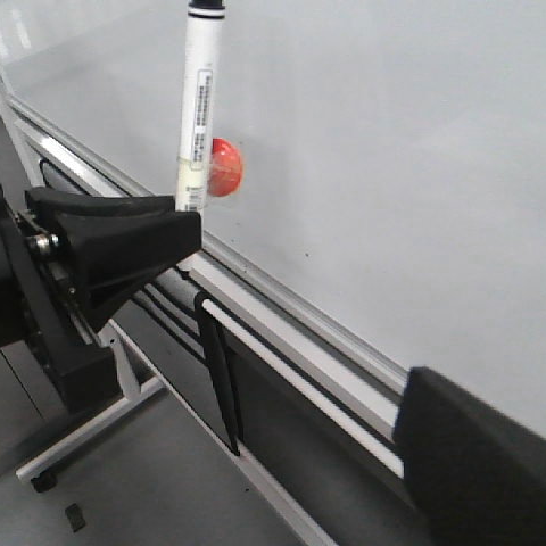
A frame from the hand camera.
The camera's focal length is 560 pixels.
how far left right up down to get on the large glossy grey-white whiteboard at (393, 124)
Use centimetres. Answer: right 8.3 centimeters, then up 4.2 centimeters
How far must the end effector move forward until its tips are level with the large glossy grey-white whiteboard at (393, 124) in centimetres? Answer: 14.0 centimeters
